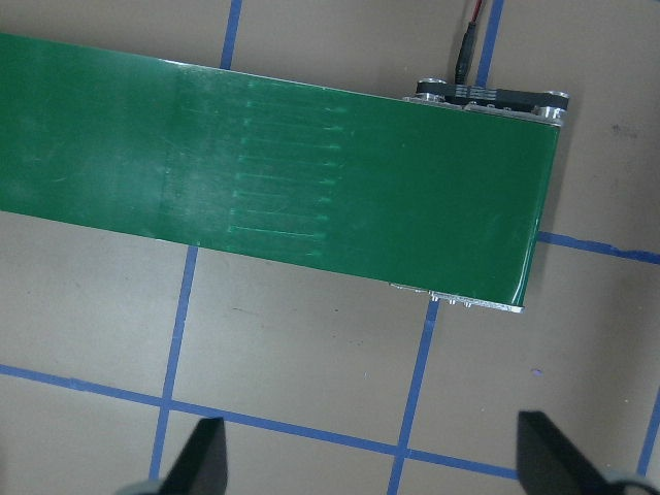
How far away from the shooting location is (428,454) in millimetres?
480

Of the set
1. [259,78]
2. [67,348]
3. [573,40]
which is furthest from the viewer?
[67,348]

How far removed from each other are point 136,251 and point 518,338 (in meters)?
0.386

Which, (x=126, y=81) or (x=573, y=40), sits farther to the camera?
(x=573, y=40)

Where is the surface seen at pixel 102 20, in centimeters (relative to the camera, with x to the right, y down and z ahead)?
(-22.3, -21.9, 45.8)

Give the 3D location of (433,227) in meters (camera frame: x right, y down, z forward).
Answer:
(0.082, -0.016, 0.393)

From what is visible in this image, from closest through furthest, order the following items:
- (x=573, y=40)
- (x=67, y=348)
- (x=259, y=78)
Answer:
(x=259, y=78) < (x=573, y=40) < (x=67, y=348)

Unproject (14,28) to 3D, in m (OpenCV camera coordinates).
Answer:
(-0.311, -0.213, 0.462)

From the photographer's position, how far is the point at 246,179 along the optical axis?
0.398 m

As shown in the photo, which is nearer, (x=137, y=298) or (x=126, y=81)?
(x=126, y=81)

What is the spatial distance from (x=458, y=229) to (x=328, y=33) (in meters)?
0.223

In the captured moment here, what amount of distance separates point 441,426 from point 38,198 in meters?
0.428

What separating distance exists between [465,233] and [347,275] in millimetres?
128

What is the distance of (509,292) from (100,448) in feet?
1.429

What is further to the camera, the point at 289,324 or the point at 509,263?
the point at 289,324

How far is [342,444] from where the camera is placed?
48.3 cm

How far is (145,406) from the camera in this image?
1.600ft

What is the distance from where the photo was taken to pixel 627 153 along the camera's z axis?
44.8 centimetres

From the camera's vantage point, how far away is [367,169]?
392 millimetres

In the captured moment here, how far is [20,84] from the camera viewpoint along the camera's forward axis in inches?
15.67

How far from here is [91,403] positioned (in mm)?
490

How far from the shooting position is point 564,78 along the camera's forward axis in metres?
0.445

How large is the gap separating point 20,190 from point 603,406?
22.65 inches
